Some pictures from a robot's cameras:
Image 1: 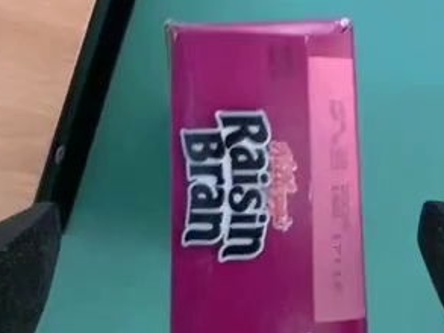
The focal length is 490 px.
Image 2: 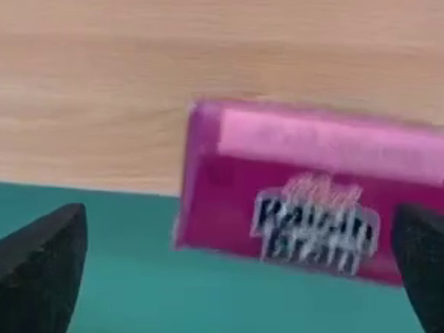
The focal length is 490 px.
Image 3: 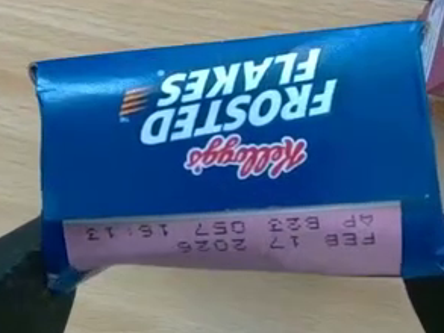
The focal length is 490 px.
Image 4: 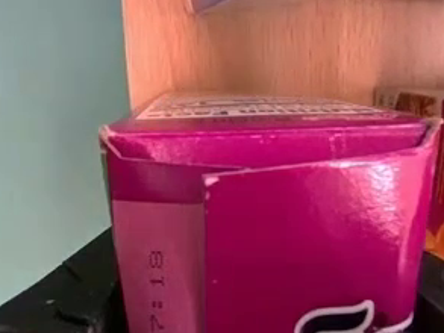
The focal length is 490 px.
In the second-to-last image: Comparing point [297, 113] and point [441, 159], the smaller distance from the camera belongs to point [297, 113].
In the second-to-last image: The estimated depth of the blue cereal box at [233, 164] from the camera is 7.1 cm.
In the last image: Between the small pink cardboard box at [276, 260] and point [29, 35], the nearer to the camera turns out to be the small pink cardboard box at [276, 260].
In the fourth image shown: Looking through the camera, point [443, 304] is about 6.4 cm away.
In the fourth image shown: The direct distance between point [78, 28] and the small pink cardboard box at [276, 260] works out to 20.7 cm.
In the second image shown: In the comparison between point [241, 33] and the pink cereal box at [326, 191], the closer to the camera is the pink cereal box at [326, 191].
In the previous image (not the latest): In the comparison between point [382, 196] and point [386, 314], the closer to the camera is point [382, 196].
